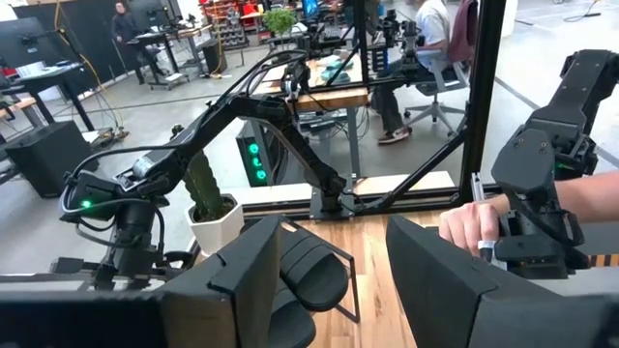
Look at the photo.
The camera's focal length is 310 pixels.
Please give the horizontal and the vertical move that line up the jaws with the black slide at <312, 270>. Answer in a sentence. Centering the claw on the black slide at <312, 270> means moving it 0.9 centimeters to the left and 25.7 centimeters down.
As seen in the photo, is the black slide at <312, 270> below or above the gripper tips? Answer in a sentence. The black slide at <312, 270> appears below the gripper tips in the photo.
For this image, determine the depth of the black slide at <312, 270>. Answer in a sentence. In camera coordinates, the black slide at <312, 270> has a depth of 50.2 centimeters.
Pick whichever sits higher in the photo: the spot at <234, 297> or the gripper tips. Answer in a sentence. In the photo, the gripper tips appear higher than the spot at <234, 297>.
